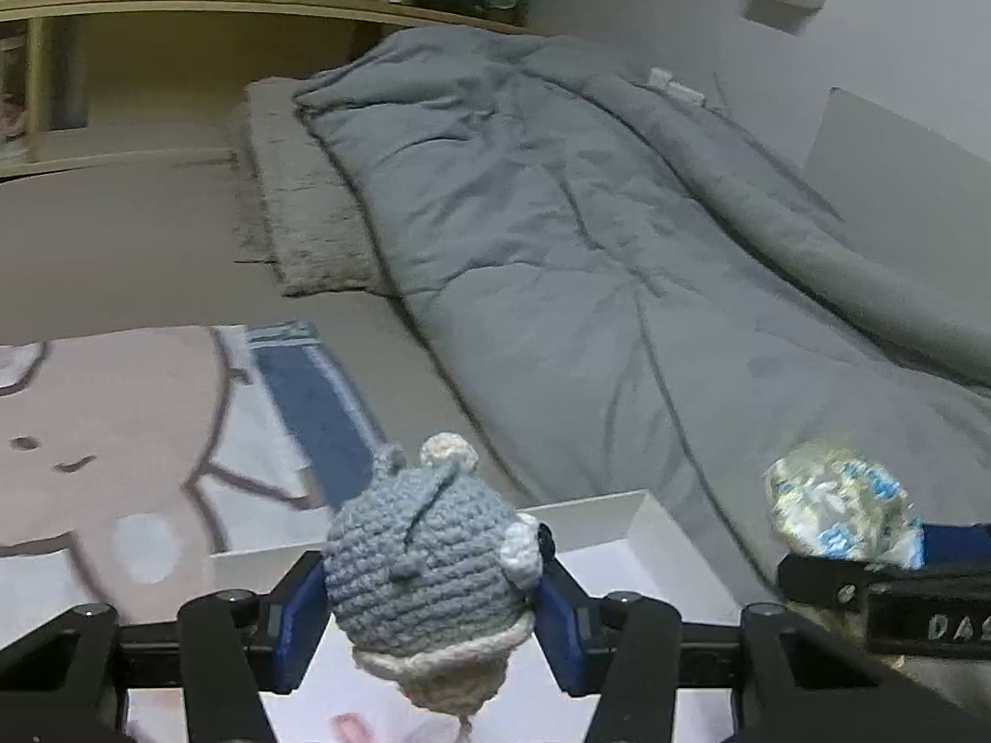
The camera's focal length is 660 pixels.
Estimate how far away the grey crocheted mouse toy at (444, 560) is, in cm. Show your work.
Physical size ≈ 4.6 cm
Endpoints: (370, 673), (492, 489)
Size in pixels = √((492 − 370)² + (673 − 489)²) = 221 px
Distance = focal length × physical size ÷ size in pixels = 660 × 4.6 ÷ 221 = 13.7 cm
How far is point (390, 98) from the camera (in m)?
0.724
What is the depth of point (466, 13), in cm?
110.5
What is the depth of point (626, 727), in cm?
6.7
